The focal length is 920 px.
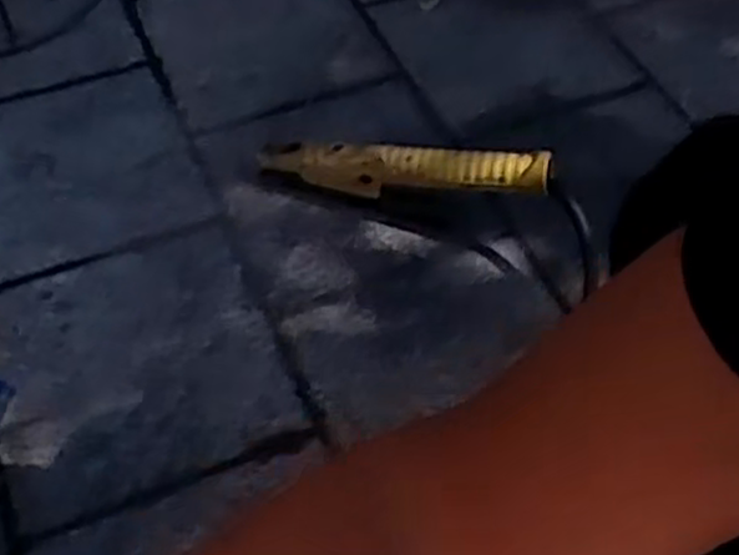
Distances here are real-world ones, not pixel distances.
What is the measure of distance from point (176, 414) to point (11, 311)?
18.7cm

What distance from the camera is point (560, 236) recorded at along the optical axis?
87.3cm

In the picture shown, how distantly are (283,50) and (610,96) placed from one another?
14.35 inches

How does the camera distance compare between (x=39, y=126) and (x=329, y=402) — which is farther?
(x=39, y=126)

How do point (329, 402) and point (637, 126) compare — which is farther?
point (637, 126)

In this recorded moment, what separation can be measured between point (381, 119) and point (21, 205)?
37.0cm

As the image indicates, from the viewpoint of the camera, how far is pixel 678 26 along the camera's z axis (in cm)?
106.1

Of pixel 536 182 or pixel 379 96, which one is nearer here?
pixel 536 182

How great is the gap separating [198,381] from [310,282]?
5.46 inches

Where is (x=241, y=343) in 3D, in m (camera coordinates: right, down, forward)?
(-0.113, 0.058, 0.810)

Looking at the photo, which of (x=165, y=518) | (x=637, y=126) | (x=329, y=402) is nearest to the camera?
(x=165, y=518)

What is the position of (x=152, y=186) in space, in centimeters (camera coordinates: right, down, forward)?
(-21.3, -9.0, 90.1)

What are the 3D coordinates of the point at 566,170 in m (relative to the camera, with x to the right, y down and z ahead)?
(0.201, -0.110, 0.935)

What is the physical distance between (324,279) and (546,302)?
8.11 inches

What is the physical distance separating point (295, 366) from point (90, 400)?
0.175m

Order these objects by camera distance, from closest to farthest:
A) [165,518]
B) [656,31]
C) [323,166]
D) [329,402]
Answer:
[165,518], [329,402], [323,166], [656,31]

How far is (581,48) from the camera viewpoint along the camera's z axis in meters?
1.054

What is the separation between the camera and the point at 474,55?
1026 mm

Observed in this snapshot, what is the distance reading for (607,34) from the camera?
3.501 ft

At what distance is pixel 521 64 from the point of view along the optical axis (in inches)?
40.09

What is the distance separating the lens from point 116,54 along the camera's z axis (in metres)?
1.012

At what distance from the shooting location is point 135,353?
2.626 ft

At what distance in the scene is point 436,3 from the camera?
107.5cm
